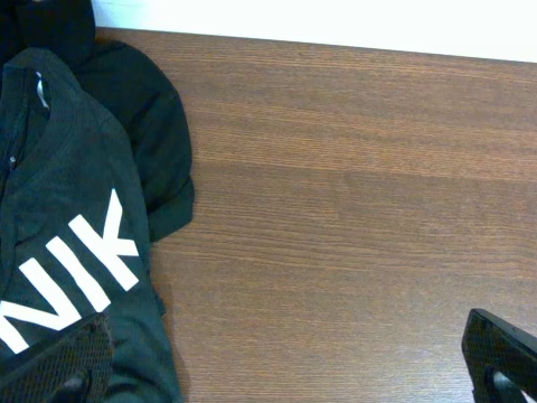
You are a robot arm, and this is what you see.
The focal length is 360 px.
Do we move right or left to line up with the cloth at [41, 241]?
left
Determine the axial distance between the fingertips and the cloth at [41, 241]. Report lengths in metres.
0.217
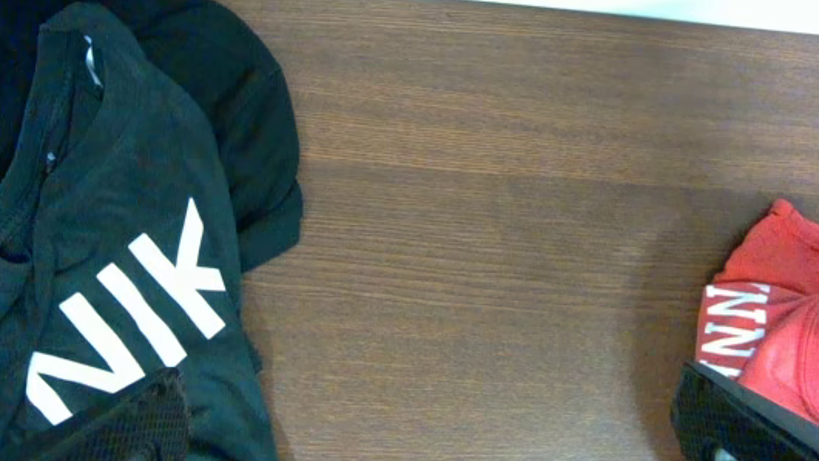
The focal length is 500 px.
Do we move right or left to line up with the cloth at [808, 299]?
right
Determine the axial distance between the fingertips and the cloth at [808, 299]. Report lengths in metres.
0.218
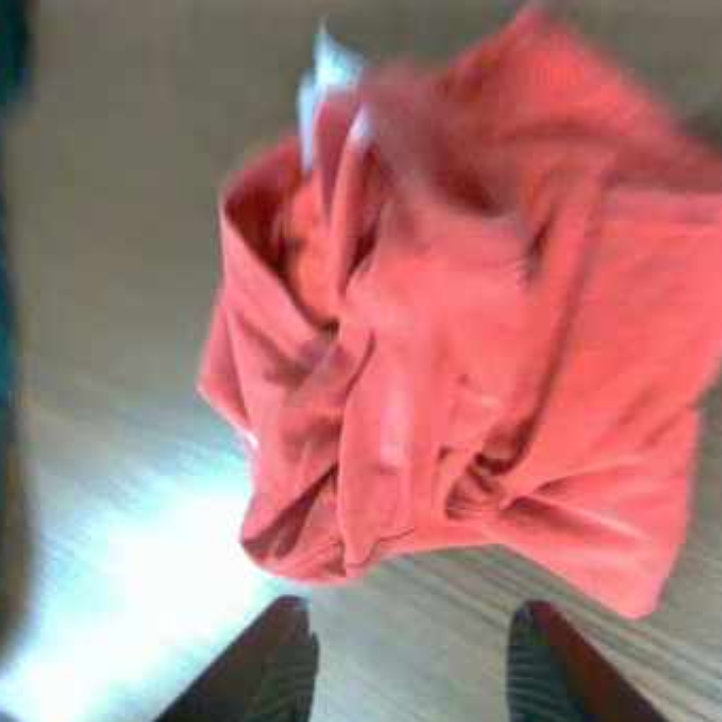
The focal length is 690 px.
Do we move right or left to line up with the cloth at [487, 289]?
right
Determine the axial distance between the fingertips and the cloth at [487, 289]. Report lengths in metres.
0.132
